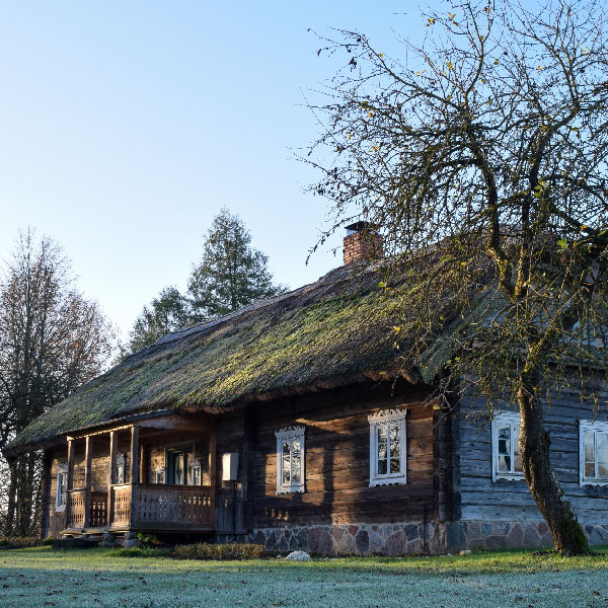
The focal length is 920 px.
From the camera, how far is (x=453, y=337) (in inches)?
513

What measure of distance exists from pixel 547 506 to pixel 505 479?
3.31m

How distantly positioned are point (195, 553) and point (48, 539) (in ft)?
33.7

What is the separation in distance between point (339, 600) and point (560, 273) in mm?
5355

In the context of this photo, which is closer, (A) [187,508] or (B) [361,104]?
(B) [361,104]

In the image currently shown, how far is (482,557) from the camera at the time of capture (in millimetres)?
13484

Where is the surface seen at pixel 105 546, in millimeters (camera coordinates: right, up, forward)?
(-4248, -5204, 19812)

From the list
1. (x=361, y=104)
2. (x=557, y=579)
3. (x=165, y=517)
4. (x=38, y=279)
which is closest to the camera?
(x=557, y=579)

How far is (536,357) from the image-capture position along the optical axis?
11336 mm

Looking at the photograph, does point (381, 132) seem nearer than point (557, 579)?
No

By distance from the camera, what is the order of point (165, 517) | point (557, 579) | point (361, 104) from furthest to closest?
point (165, 517)
point (361, 104)
point (557, 579)

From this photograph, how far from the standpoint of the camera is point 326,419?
58.8 feet

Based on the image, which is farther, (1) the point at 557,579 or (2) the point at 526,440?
(2) the point at 526,440

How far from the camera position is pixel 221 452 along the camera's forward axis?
20656 millimetres

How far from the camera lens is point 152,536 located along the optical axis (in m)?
19.4

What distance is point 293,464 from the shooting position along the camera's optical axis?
18750 mm

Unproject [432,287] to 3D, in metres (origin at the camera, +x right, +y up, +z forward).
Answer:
(1.83, 0.24, 13.18)

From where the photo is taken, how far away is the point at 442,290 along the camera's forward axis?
42.2ft

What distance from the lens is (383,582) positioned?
10.5m

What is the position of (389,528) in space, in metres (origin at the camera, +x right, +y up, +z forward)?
(1.49, -3.91, 16.09)

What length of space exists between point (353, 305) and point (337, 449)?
3490mm

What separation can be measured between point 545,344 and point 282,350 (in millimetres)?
8184

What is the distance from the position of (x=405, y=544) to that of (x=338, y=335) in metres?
4.23
